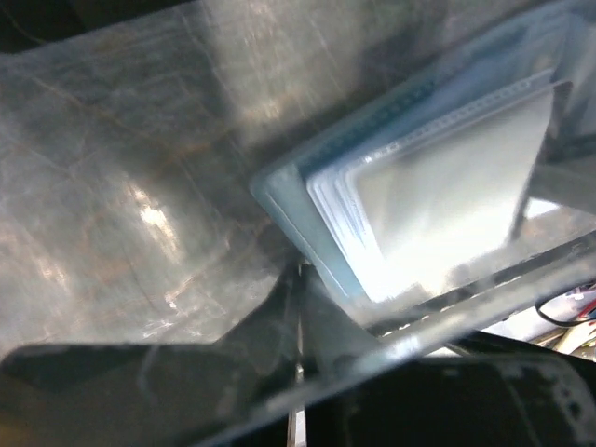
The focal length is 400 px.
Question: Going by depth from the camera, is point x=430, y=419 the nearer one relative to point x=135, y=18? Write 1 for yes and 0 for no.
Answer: 1

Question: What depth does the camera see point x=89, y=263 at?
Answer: ~0.105 m

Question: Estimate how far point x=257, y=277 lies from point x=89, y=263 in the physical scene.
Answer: ~0.057 m

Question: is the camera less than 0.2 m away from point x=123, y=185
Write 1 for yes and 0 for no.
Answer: 1

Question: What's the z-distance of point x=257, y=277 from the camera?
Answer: ~0.145 m

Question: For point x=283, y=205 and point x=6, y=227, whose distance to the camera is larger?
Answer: point x=283, y=205

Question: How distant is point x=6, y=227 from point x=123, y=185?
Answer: ~0.026 m

